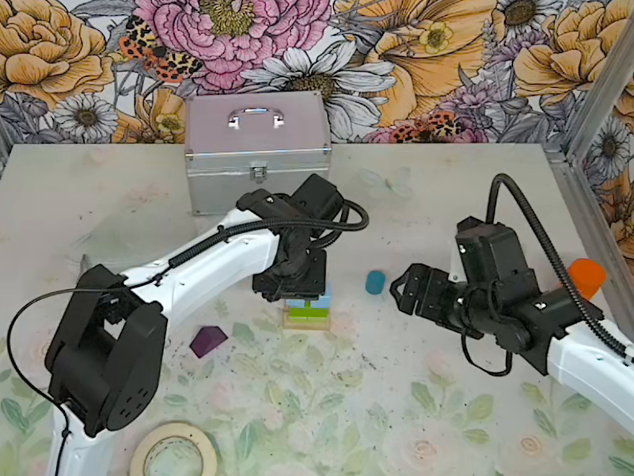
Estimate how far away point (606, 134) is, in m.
1.188
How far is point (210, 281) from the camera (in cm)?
58.5
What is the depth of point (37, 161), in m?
1.227
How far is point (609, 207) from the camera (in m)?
1.182
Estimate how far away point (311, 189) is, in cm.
75.4
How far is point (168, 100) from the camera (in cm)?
117.7
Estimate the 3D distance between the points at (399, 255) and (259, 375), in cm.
34.4
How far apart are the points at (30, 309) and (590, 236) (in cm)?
102.8
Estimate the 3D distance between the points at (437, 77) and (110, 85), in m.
0.622
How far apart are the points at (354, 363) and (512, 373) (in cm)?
29.9
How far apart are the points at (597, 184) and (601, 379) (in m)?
0.804
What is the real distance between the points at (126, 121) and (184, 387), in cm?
56.0
